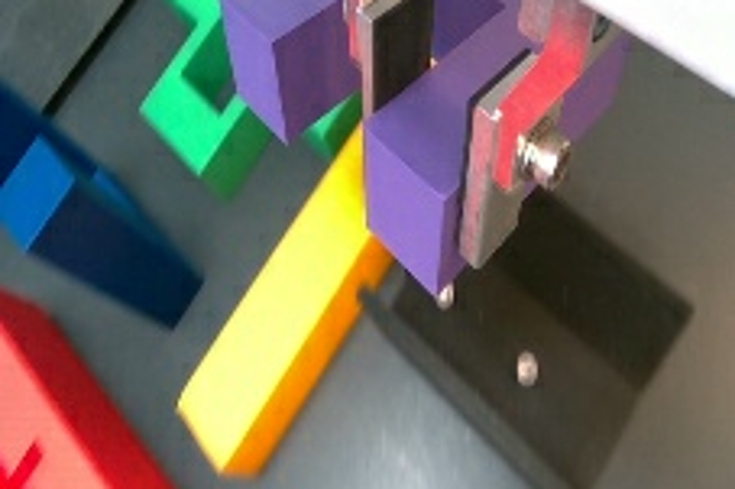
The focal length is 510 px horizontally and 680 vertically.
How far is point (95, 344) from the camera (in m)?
0.310
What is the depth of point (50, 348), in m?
0.288
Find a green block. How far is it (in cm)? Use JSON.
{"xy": [221, 144], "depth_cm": 29.1}
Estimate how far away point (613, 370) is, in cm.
24.2
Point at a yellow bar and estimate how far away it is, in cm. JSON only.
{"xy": [244, 399], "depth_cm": 24.3}
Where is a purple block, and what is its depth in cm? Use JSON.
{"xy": [286, 34], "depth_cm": 16.5}
